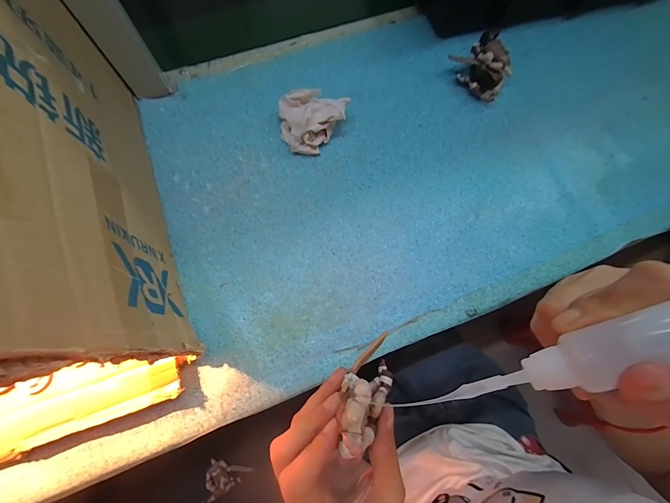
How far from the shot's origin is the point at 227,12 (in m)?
0.66

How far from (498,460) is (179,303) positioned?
0.41 m

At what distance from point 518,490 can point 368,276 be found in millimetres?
226

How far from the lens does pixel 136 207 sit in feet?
0.90

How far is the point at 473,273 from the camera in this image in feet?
1.07

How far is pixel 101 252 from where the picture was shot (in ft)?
0.62

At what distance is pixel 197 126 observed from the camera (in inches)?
14.73

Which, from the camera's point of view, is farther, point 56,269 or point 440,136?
point 440,136

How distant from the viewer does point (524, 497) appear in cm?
24.3

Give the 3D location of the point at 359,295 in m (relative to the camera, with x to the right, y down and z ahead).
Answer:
(0.026, 0.047, 0.316)

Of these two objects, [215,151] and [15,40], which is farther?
[215,151]

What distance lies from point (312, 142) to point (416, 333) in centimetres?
24.7

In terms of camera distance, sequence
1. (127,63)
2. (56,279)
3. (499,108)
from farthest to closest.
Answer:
(499,108) → (127,63) → (56,279)

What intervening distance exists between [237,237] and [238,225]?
0.01 metres

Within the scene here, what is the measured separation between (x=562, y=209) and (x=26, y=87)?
501 mm

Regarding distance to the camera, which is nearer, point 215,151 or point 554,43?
point 215,151

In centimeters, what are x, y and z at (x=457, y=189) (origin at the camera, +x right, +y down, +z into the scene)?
(14.8, -7.5, 35.5)

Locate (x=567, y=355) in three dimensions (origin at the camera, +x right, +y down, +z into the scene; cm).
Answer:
(9.4, 4.2, 11.9)

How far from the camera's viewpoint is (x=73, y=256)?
164mm

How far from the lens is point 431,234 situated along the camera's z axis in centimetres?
33.9

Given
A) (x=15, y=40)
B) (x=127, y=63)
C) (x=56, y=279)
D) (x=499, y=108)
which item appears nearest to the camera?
(x=56, y=279)

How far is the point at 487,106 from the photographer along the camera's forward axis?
0.39 metres

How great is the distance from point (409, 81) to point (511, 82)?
0.443 ft
